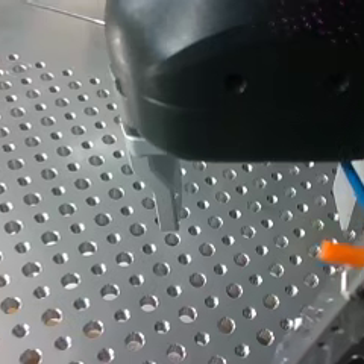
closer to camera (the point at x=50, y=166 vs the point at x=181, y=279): The point at x=181, y=279
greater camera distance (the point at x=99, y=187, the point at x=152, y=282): The point at x=99, y=187
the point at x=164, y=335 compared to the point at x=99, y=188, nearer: The point at x=164, y=335
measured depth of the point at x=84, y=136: 300 mm
